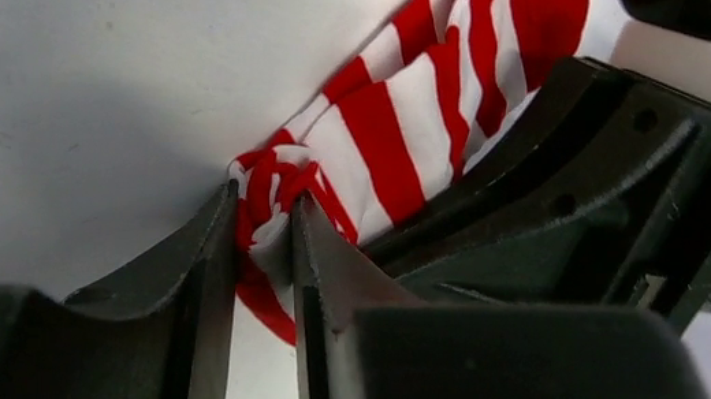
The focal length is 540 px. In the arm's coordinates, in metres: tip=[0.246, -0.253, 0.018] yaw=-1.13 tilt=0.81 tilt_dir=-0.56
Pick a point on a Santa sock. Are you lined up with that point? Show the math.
Santa sock: at (391, 131)
Spot straight below the gripper: (266, 198)
Error right in the image ≈ 0.047 m
Error up in the image ≈ 0.008 m
Image right, in the arm's axes = (cos(yaw), sin(yaw)) = (cos(-1.13), sin(-1.13)) = (0.427, -0.904)
Image up, in the arm's axes = (-sin(yaw), cos(yaw)) = (0.904, 0.427)
Move = error right * image right + error up * image up = 0.047 * (0.427, -0.904) + 0.008 * (0.904, 0.427) = (0.027, -0.039) m
New position = tip + move = (0.246, -0.253) + (0.027, -0.039) = (0.273, -0.292) m
Distance to move = sqrt(0.027^2 + (-0.039)^2) = 0.047 m
Lined up (within 0.02 m)? 0.047 >= 0.02, so no
